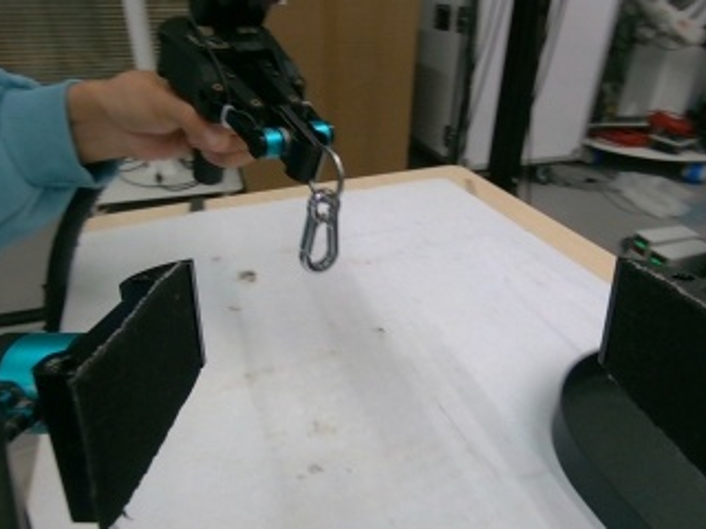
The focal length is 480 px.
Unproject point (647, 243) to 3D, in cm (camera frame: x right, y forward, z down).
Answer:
(101.6, 165.1, -7.3)

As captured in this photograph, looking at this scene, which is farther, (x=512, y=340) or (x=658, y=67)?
(x=658, y=67)

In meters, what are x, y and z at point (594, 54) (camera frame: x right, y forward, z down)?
(1.123, 2.220, -0.981)

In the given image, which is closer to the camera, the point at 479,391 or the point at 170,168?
the point at 479,391

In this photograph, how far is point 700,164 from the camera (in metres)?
2.472

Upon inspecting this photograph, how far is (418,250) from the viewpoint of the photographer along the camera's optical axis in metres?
0.546

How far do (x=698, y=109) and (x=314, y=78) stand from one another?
8.135 feet

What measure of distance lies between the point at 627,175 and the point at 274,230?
2.584m

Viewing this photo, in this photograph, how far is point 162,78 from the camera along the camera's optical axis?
29.0 cm

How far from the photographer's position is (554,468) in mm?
302

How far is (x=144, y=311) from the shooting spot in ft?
0.251

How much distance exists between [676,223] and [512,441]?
7.304ft

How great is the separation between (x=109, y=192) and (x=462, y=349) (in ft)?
6.591

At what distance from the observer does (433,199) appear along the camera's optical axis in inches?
26.36

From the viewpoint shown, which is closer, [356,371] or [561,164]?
[356,371]

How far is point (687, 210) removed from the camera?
7.188ft

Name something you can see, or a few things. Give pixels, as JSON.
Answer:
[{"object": "metal ring", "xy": [334, 170]}, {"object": "silver carabiner", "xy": [321, 236]}]

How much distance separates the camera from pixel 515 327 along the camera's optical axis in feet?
1.396
